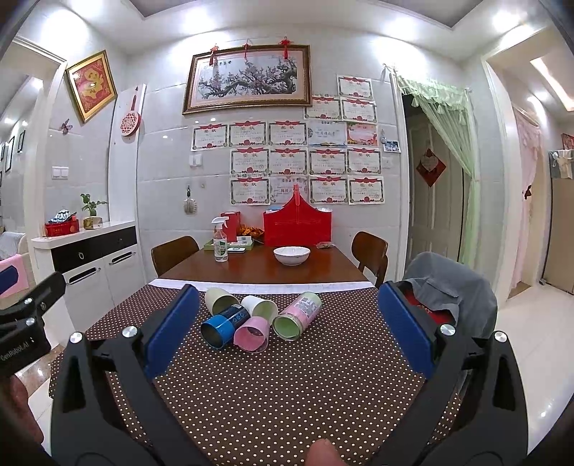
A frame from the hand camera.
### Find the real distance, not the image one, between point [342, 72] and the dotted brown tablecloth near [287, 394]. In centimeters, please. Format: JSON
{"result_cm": 188.9}

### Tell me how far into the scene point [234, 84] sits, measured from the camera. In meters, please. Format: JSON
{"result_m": 1.416}

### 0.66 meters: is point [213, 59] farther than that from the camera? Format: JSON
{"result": true}

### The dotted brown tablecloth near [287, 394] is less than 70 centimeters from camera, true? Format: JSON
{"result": true}

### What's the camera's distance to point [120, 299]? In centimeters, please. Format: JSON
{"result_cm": 123.2}

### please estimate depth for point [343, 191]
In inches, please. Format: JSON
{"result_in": 60.4}

